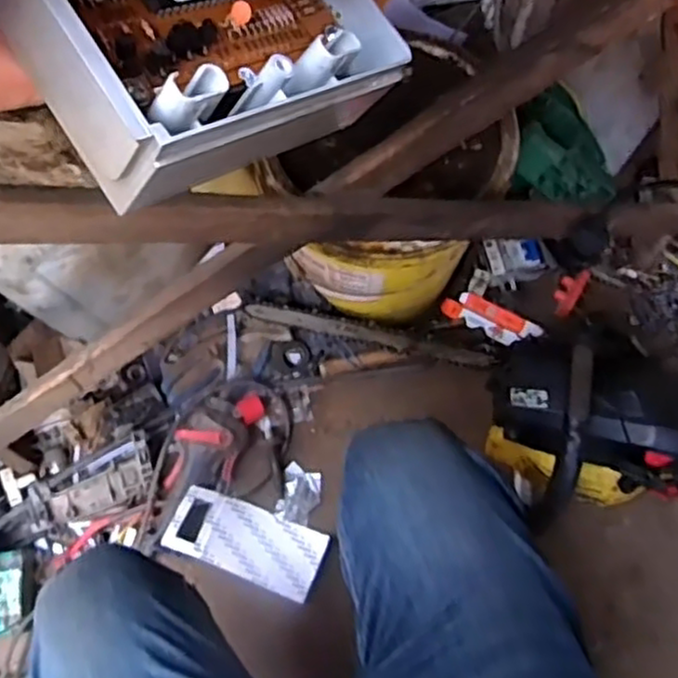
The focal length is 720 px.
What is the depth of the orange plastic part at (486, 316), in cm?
101.1
